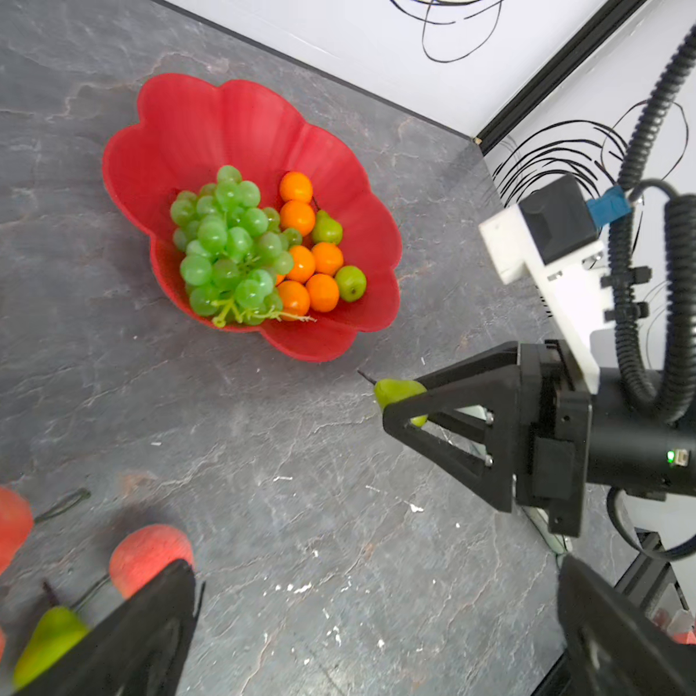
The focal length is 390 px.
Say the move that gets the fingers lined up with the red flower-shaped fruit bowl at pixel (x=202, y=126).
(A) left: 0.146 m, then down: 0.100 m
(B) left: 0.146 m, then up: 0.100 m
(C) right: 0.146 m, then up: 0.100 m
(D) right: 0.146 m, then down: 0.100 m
B

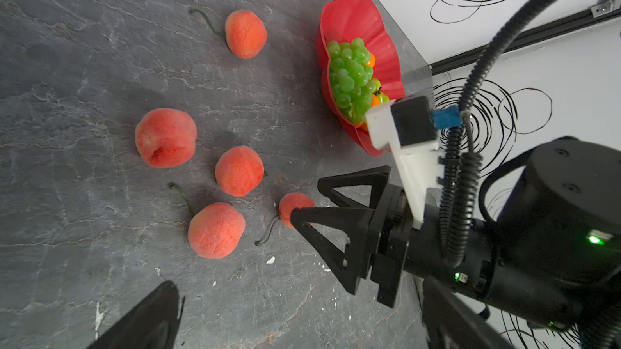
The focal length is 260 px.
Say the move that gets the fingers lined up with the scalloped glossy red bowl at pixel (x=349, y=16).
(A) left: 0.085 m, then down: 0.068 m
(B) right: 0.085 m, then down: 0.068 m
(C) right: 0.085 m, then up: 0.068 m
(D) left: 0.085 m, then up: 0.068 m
C

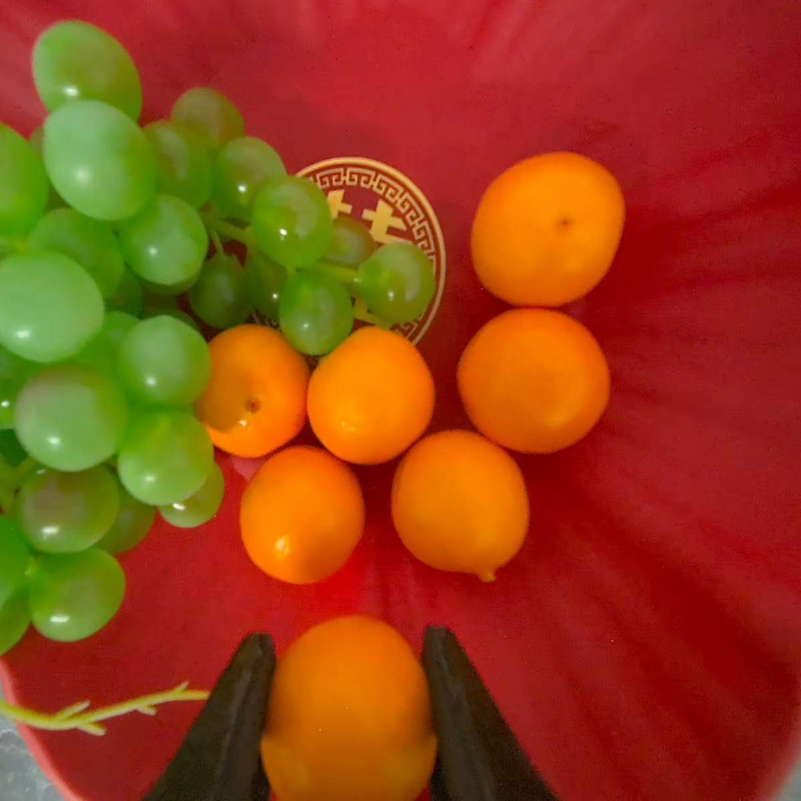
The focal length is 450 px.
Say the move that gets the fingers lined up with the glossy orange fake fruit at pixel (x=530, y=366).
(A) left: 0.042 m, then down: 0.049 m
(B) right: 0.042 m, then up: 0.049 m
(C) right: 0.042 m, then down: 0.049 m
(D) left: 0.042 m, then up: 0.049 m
B

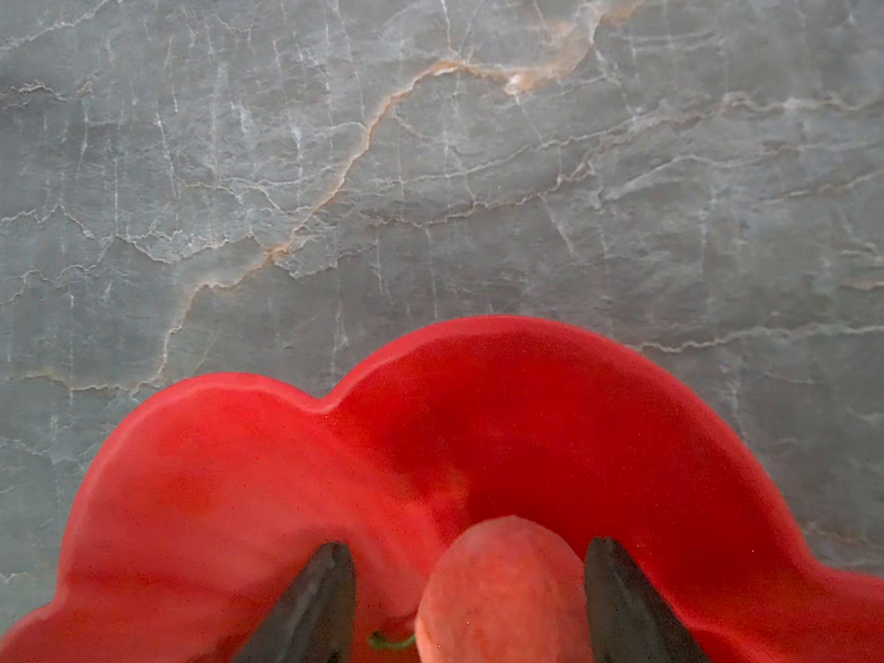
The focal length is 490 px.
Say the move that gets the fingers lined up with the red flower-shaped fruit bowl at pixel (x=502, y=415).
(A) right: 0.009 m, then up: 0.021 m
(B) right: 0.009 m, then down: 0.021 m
A

